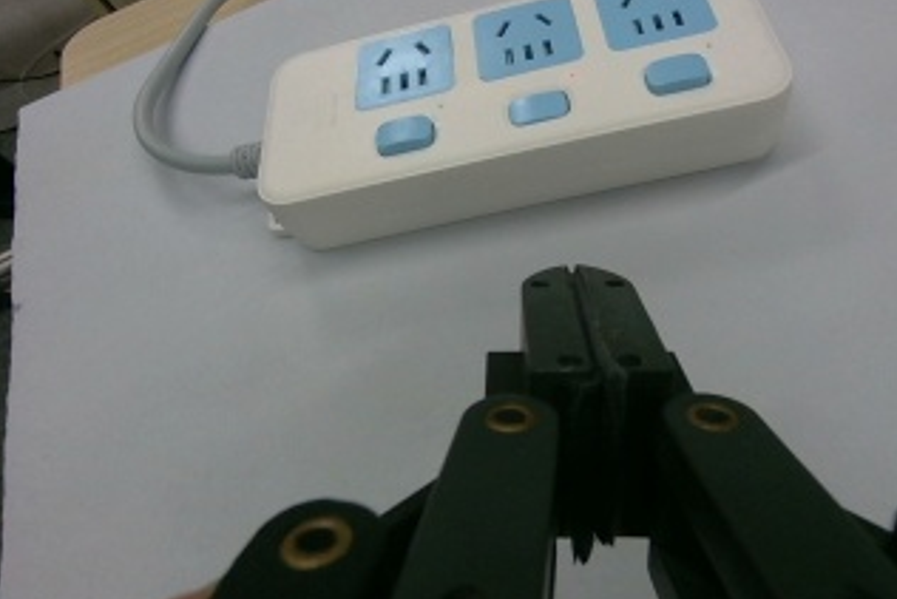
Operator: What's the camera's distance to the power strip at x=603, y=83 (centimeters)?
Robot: 18.6 cm
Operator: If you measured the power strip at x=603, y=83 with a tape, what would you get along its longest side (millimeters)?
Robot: 163 mm
